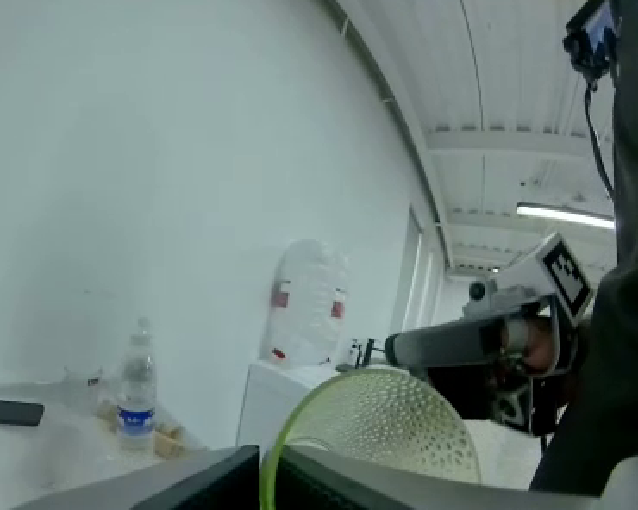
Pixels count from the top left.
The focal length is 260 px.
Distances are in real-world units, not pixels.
[request] how far the point at 183,233 from the point at 395,123
[reply] 2.258 m
[request] Compute the depth of the point at 183,233 in camera coordinates.
[reply] 0.658 m
[request] Tell me the distance between the camera and the point at 26,359.
[reply] 0.295 m
[request] How much distance separates the camera from the point at 178,231?
[reply] 0.645 m
